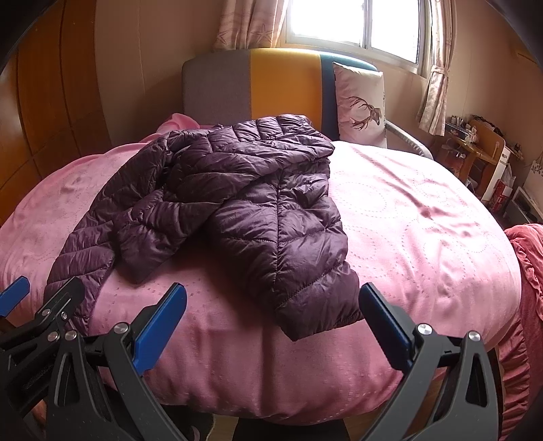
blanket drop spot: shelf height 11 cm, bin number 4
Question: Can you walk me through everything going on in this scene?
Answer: A bed covered in pink bedding fills most of the view, with a rumpled dark purple quilted blanket lying across it. Behind it are a striped headboard, a printed pillow, and a window with curtains, while a cluttered wooden desk or table stands off to the right. Black robot gripper parts with blue pads reach in from the bottom of the picture.

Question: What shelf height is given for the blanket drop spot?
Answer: The shelf height given is 11 cm.

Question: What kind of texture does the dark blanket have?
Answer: It is quilted and puffy, with stitched lines running across wrinkled fabric.

Question: I'm trying to figure out if the point at x=243, y=257 or the deer-print pillow seen at x=359, y=105 is closer to the camera. Which?
Answer: Closer: the point at x=243, y=257

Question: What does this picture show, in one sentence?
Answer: It shows black robot grippers in front of a bed in a bedroom, with a crumpled quilted blanket lying on top of the bedding.

